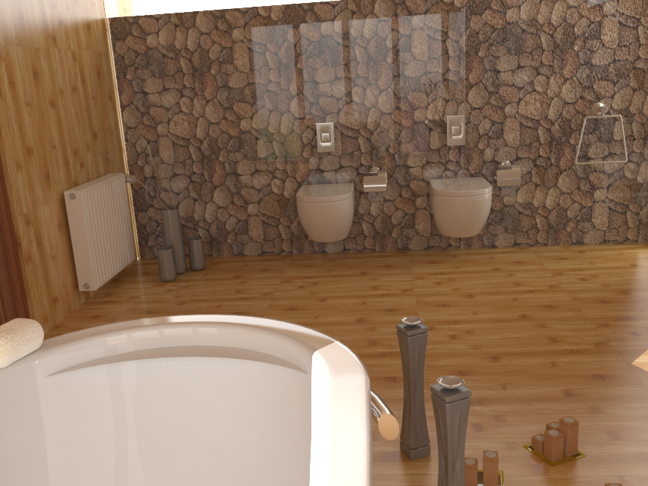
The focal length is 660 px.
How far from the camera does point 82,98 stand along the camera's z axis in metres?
4.09

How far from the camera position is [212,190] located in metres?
4.72

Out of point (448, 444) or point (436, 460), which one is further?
point (436, 460)

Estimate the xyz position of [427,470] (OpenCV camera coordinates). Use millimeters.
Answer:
(336, 736, 2135)

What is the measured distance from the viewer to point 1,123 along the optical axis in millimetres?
3195

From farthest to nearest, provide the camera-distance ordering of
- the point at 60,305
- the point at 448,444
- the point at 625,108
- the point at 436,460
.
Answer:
the point at 625,108 → the point at 60,305 → the point at 436,460 → the point at 448,444

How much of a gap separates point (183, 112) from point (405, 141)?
155cm

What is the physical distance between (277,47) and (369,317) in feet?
6.64

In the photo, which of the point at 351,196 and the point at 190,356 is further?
the point at 351,196

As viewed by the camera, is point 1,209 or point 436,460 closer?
point 436,460

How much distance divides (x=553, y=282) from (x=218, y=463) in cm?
279

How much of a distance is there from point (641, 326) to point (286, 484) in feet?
7.62

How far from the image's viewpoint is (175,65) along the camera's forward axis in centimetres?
451

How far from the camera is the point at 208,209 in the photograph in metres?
4.75

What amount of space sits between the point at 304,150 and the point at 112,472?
326 cm

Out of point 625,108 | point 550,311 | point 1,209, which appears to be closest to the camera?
point 1,209

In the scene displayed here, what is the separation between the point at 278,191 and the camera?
4.68m

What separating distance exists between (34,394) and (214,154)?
131 inches

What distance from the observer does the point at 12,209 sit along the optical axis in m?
3.29

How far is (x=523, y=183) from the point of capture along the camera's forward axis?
4525 mm

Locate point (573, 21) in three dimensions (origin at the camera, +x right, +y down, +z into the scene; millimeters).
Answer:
(1582, -1402, 4245)

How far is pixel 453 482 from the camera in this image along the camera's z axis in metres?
1.74

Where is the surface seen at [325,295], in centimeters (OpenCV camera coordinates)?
(1, 31, 388)
